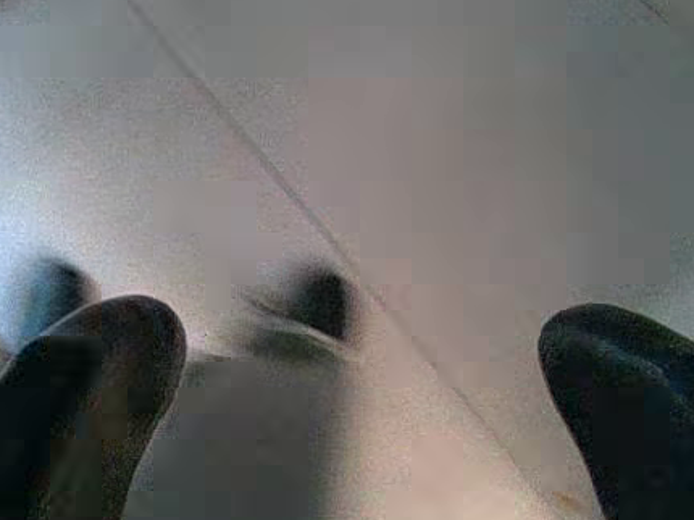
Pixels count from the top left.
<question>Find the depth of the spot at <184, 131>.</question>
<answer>610 mm.</answer>
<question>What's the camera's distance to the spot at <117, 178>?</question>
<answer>615 mm.</answer>
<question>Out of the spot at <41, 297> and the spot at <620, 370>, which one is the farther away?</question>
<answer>The spot at <41, 297>.</answer>
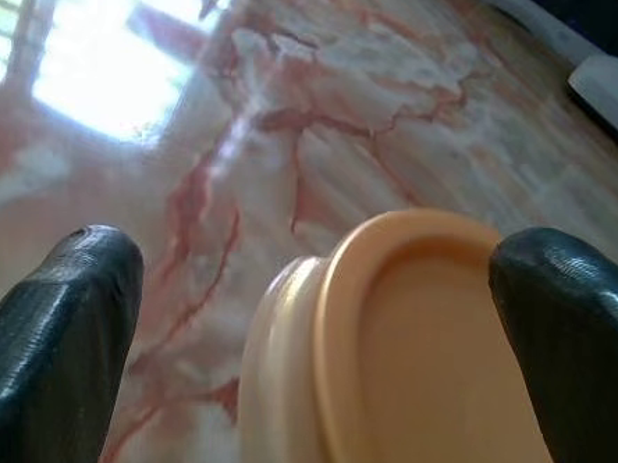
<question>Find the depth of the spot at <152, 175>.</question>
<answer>196 mm.</answer>
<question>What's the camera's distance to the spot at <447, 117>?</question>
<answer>397 mm.</answer>
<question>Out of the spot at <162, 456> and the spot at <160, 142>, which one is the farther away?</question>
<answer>The spot at <160, 142>.</answer>
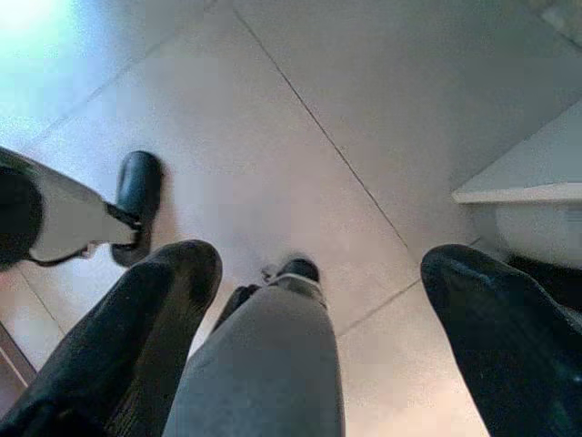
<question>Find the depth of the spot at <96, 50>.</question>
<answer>641 mm.</answer>
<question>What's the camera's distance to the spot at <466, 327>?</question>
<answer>81 mm.</answer>
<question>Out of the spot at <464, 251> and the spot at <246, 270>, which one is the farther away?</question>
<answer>The spot at <246, 270>.</answer>
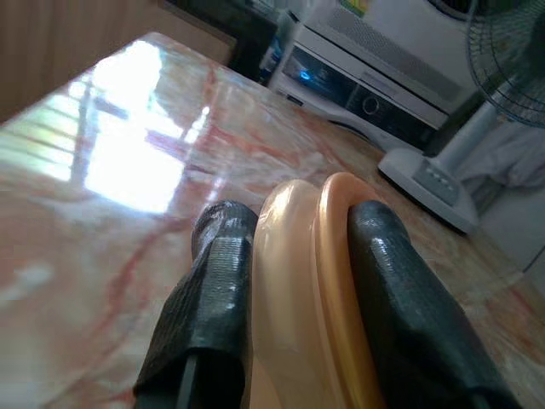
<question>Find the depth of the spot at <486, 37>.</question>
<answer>634 mm.</answer>
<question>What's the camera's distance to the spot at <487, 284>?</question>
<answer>567 mm.</answer>
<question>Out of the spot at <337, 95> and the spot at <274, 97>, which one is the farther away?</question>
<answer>The spot at <337, 95>.</answer>
